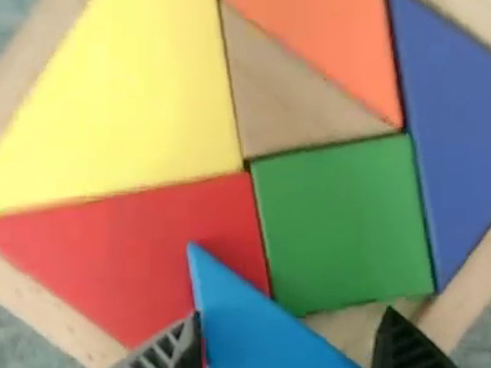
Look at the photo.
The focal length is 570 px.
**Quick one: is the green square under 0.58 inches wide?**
no

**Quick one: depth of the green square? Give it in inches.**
approx. 4.8 inches

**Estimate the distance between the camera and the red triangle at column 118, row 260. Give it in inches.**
approx. 4.9 inches

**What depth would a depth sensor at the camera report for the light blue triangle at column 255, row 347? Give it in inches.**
approx. 4.7 inches

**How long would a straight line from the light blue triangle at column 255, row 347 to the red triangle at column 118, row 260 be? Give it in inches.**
approx. 1.4 inches

